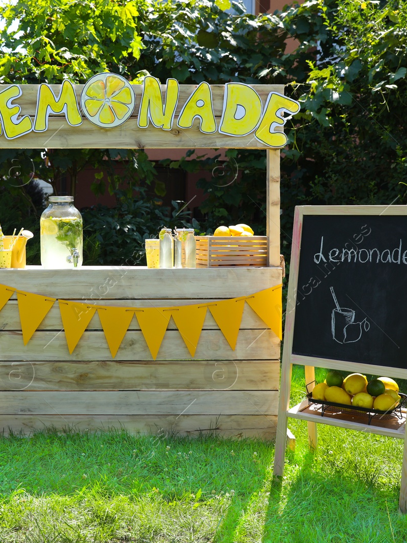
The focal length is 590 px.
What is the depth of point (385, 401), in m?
2.766
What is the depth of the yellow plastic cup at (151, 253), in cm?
347.5
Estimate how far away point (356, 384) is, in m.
2.863
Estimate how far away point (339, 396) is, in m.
2.842
